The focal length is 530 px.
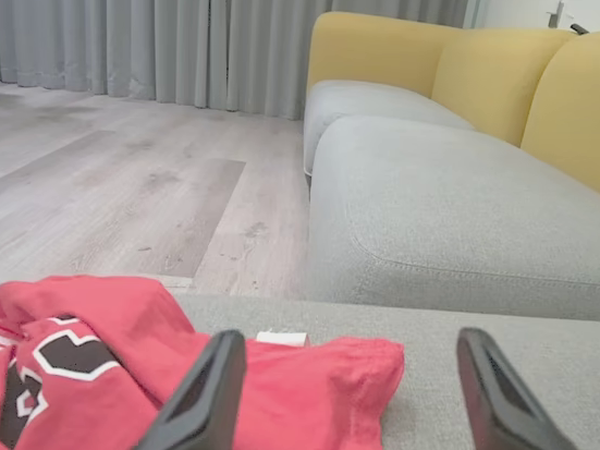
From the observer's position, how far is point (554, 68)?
1.463 m

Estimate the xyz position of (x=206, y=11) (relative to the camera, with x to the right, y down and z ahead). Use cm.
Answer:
(-55.2, -126.7, 346.6)

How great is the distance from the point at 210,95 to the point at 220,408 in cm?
366.6

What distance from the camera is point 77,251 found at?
1.328m

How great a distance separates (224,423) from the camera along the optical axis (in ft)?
0.269

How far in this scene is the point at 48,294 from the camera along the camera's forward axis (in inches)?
10.02

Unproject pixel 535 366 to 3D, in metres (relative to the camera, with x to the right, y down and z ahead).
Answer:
(0.152, 0.091, 0.325)

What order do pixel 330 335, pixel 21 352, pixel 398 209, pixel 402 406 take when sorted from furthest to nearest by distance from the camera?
pixel 398 209 > pixel 330 335 > pixel 402 406 > pixel 21 352

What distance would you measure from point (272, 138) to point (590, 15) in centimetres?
157.1

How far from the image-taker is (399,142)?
115.7 cm

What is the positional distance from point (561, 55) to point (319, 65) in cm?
162.1

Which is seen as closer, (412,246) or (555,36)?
(412,246)

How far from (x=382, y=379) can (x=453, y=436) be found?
4.7 cm

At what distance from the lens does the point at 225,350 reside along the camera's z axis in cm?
9.2

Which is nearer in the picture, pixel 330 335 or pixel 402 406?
pixel 402 406

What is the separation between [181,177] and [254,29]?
1784 millimetres

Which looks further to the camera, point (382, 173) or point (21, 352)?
point (382, 173)

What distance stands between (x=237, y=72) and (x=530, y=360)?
3.428 meters

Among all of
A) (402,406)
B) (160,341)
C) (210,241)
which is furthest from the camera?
(210,241)

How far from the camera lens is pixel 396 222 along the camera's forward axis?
0.691 m

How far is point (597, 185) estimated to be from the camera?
44.70 inches

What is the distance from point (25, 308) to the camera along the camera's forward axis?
0.844ft

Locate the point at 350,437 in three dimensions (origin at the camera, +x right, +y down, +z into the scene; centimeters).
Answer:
(2.2, 9.6, 22.9)
